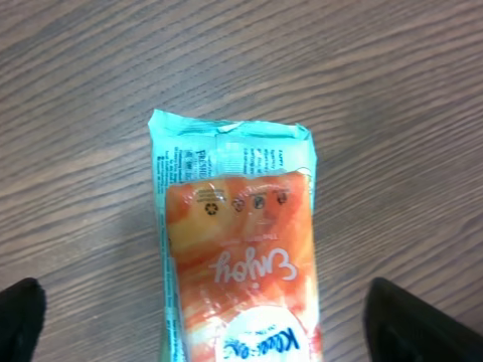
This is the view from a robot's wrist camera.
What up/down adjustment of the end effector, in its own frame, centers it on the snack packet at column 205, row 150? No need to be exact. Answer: It's 0.02 meters up in the gripper's frame.
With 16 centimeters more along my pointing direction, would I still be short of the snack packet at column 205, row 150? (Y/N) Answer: N
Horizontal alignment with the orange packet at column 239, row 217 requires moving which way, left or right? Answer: I'm going with right.
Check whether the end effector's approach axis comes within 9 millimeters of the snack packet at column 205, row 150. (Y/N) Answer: N
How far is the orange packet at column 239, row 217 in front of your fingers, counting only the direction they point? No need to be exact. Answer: Around 0.03 meters to go.
